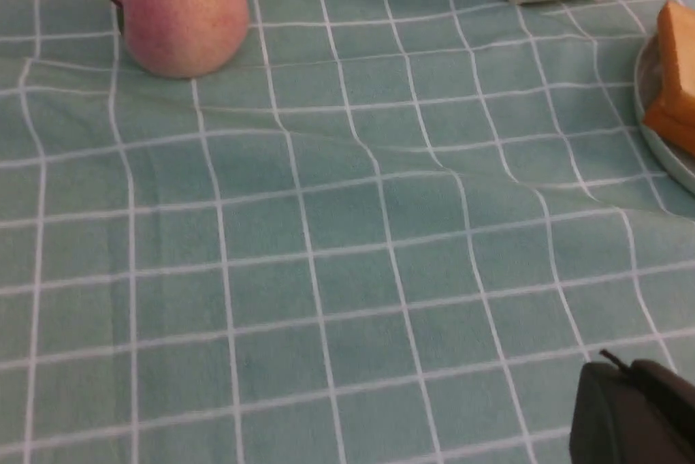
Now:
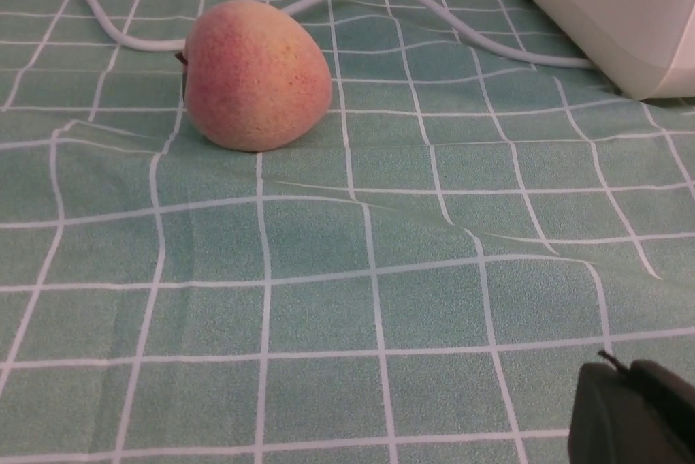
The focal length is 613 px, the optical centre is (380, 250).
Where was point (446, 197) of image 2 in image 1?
[353, 112]
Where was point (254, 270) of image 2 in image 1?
[207, 193]
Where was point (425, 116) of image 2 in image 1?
[332, 26]
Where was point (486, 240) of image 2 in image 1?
[382, 161]
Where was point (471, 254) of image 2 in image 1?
[371, 174]
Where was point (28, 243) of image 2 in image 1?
[20, 181]
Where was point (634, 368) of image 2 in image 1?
on the gripper
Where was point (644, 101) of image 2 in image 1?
[519, 5]
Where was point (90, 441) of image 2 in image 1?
[113, 334]
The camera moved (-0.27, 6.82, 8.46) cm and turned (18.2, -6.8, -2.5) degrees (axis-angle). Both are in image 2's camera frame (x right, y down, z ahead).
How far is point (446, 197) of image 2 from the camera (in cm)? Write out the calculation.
In image 1: (353, 112)
Lens distortion: small
Without the rotation = (353, 112) rotated by (-18.2, 6.8, 2.5) degrees = (428, 310)
Disparity in y = 310 - 197 = 113 px
Pixels from centre = 310 - 250 = 60 px
Depth = (focal length * move down - pixels from centre * move ahead) / disparity = (613 * 6.82 - 60 * 8.46) / 113 = (4180.66 - 507.6) / 113 = 3673.06 / 113 = 32.5 cm
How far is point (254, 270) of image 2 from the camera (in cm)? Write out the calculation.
In image 1: (207, 193)
Lens distortion: small
Without the rotation = (207, 193) rotated by (-18.2, 6.8, 2.5) degrees = (280, 383)
Disparity in y = 383 - 270 = 113 px
Pixels from centre = 383 - 250 = 133 px
Depth = (focal length * move down - pixels from centre * move ahead) / disparity = (613 * 6.82 - 133 * 8.46) / 113 = (4180.66 - 1125.18) / 113 = 3055.48 / 113 = 27.0 cm
